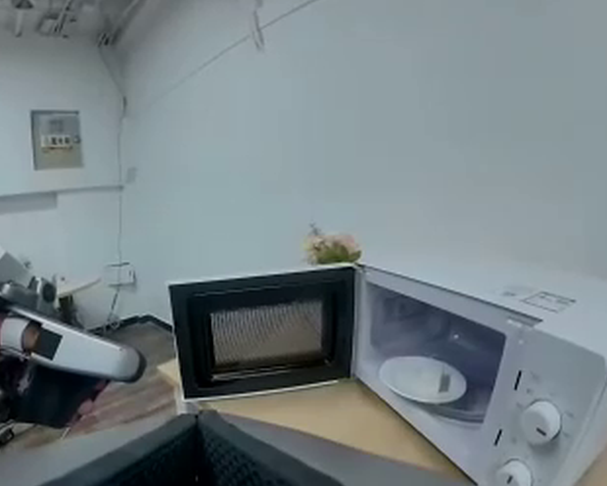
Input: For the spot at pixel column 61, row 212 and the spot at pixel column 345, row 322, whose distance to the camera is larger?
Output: spot at pixel column 61, row 212
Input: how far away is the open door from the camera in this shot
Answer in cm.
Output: 53.4
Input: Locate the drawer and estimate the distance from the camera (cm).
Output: Not in view.
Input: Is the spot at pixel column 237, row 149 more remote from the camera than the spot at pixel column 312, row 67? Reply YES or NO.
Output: YES.
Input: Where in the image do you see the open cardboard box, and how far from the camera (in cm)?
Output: Not in the image.
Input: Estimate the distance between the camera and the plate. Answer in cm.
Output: 50.5
